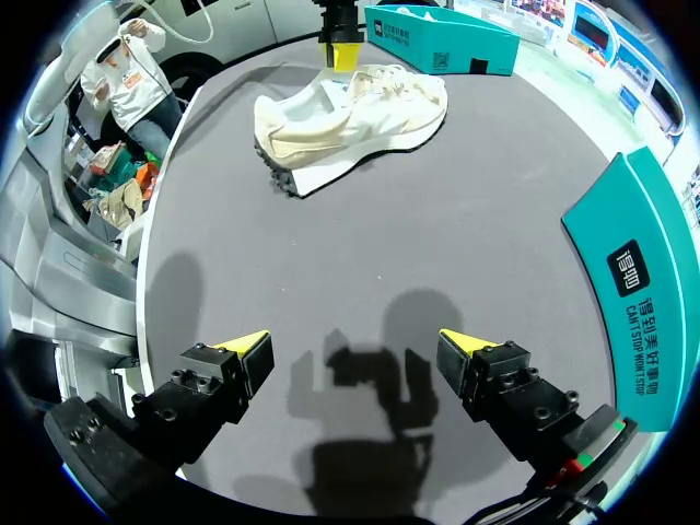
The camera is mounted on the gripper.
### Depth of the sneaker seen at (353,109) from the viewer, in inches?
8.4in.

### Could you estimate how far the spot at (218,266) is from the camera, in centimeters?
25.1cm.

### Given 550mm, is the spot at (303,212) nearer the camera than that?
Yep.

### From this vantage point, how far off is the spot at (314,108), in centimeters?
23.4cm.

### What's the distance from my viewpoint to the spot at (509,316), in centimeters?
18.8cm.

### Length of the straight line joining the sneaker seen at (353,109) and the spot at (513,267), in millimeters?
239mm.

